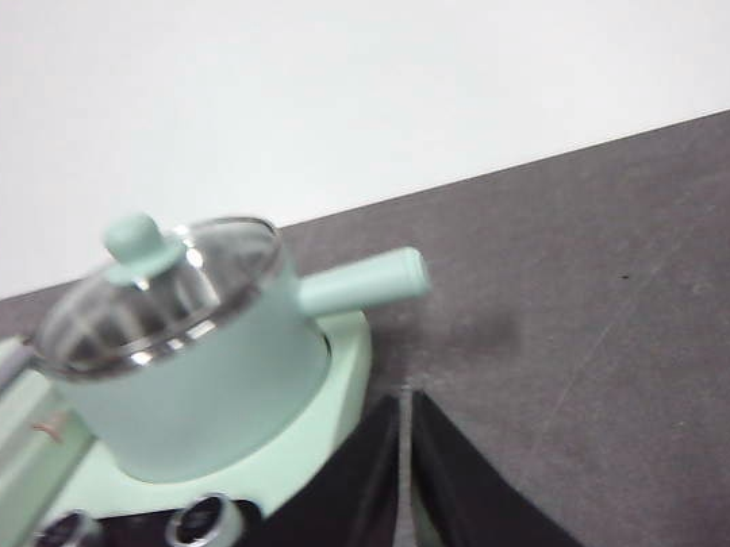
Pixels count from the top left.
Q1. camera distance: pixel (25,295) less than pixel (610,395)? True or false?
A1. false

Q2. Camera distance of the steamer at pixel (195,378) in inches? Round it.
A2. 13 inches

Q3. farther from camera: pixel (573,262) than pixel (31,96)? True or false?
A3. false

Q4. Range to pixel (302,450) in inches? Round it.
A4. 14 inches

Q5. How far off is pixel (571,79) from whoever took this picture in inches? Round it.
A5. 27 inches

